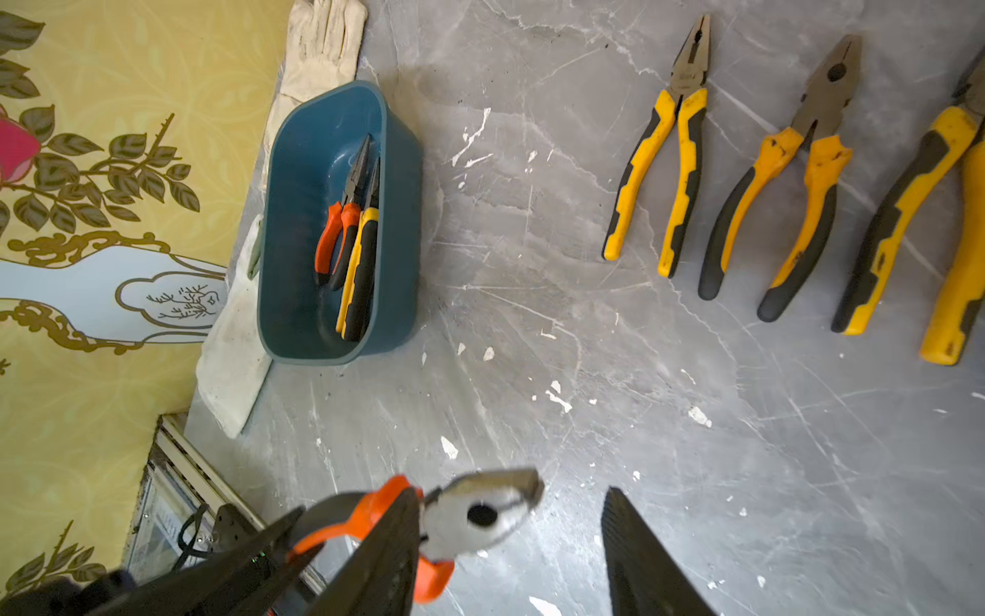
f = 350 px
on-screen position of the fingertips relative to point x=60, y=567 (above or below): above
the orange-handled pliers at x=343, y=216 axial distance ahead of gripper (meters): 0.305
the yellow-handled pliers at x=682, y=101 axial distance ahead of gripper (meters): 0.219
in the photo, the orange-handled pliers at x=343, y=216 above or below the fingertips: above
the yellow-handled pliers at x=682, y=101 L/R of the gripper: right
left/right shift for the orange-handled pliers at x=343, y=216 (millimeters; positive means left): 171
